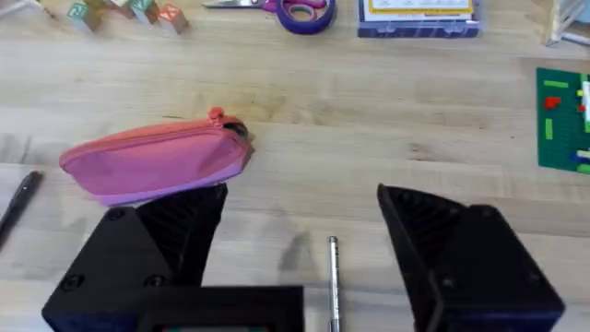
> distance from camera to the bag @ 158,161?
0.415 metres
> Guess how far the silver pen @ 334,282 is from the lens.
0.421 metres
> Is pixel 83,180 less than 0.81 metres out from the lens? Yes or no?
yes
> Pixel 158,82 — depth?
0.535 metres
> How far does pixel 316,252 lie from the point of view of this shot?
0.441 metres
